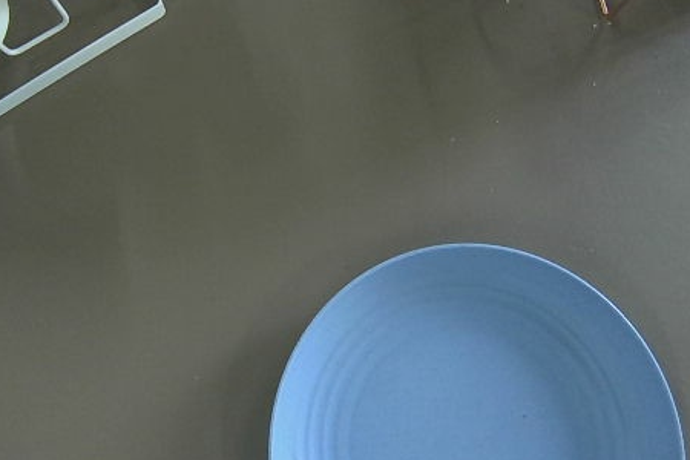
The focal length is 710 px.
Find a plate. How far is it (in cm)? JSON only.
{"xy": [477, 413], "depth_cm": 41.6}
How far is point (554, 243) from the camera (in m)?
0.441
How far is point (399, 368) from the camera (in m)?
0.421
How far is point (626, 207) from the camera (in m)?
0.444
